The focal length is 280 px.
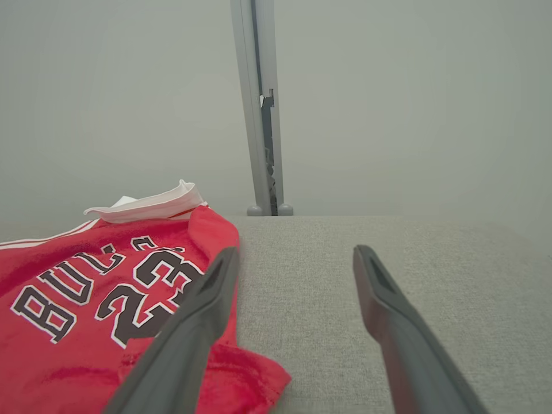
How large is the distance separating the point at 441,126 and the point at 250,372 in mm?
614

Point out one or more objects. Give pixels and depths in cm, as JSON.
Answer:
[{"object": "jersey", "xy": [100, 307], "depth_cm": 23.4}]

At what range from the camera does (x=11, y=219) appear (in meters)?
0.745

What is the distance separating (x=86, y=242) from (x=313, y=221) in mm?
262

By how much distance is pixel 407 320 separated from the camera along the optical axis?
0.070m

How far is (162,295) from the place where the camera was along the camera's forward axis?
242mm

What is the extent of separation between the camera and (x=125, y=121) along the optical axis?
62.9cm

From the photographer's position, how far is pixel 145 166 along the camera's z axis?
0.669m

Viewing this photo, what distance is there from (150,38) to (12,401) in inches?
23.30

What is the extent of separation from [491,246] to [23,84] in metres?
0.872

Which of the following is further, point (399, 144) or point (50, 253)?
point (399, 144)

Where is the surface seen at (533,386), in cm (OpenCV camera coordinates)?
(17.4, 12.1, 16.7)

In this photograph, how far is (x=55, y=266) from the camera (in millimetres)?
268

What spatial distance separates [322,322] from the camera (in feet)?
0.734

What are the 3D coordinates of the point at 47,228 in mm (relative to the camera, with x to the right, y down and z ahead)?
(-323, 31, 411)

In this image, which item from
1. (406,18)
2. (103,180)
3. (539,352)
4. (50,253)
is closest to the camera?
(539,352)

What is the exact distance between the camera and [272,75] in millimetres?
582

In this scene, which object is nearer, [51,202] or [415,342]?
[415,342]
